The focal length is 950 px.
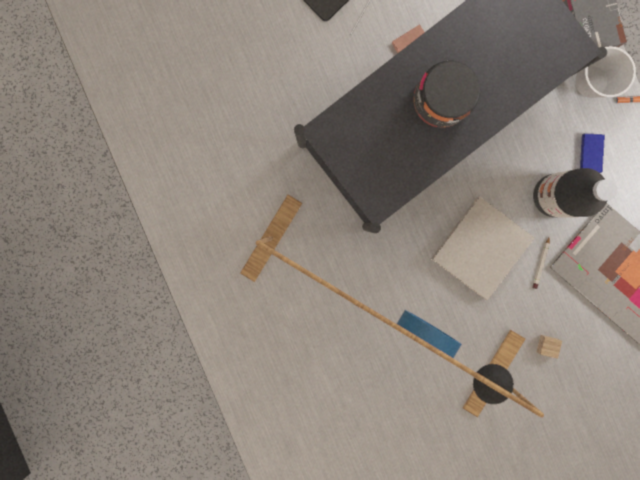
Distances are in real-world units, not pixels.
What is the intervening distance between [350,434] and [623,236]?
0.58 m

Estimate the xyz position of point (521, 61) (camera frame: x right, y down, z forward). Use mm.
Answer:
(295, -261, 1396)

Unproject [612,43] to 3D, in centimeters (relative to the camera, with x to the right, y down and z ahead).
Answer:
(48.2, -32.4, 157.1)

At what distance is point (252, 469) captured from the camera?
1663mm

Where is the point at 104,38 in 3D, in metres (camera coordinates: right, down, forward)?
(-0.372, -0.348, 1.648)

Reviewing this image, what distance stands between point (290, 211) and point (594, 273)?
1.752 feet

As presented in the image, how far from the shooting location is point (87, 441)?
2.48 m

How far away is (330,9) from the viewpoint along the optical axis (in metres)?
1.64

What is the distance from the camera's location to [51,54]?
245.7 cm

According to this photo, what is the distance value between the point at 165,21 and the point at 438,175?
579 mm

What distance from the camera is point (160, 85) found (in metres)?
1.65

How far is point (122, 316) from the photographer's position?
2471 mm

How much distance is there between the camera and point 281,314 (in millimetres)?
1657

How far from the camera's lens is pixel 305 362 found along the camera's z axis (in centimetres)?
165.9

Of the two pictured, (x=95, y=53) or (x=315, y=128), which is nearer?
(x=315, y=128)

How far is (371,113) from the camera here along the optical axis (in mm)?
1397

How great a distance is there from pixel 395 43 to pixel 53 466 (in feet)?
4.92

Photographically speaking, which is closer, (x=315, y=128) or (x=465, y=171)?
(x=315, y=128)

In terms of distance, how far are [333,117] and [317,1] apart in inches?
13.14

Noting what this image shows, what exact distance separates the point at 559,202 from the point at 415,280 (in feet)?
0.98
